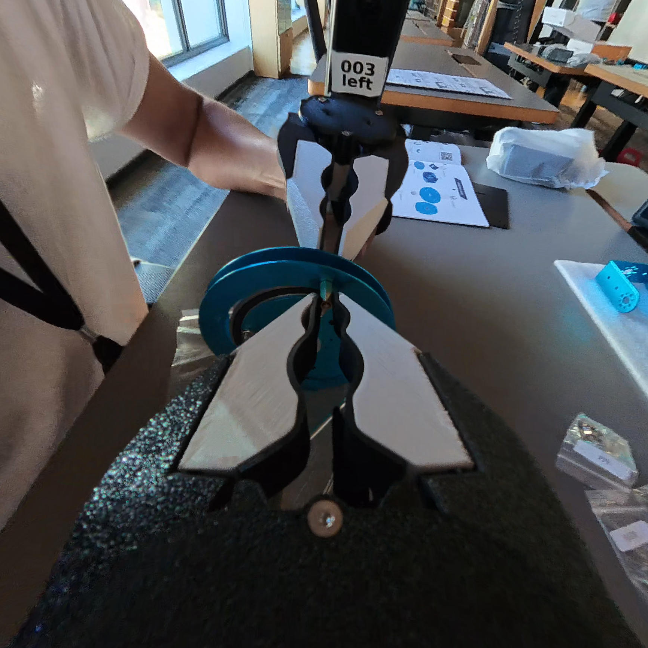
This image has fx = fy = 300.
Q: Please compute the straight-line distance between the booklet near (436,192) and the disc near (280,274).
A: Just about 41.4 centimeters.
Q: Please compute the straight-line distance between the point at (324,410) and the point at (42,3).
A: Just about 35.6 centimeters.
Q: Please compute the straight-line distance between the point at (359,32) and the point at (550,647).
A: Just about 27.1 centimeters.
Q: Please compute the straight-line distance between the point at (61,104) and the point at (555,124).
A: Just about 445.7 centimeters.
